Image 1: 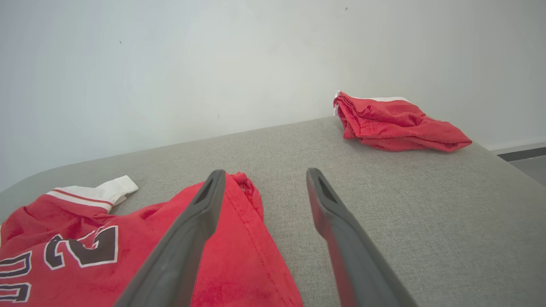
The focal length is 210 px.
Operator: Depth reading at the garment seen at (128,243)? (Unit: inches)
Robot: 8
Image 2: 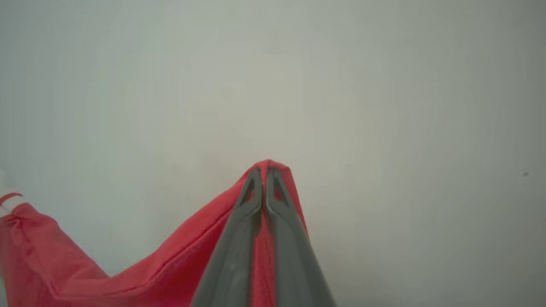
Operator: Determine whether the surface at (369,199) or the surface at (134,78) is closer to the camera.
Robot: surface at (369,199)
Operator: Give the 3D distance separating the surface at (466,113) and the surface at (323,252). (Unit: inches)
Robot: 14
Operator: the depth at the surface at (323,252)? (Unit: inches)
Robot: 18
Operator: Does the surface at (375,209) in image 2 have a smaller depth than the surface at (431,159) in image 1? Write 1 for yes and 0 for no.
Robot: 0
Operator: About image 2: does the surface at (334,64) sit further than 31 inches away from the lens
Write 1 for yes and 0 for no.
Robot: 0
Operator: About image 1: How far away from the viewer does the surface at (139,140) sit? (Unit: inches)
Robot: 26
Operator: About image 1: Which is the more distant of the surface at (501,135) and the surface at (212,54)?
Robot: surface at (501,135)
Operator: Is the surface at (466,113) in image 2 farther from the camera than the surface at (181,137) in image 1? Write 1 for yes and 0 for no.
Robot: 0
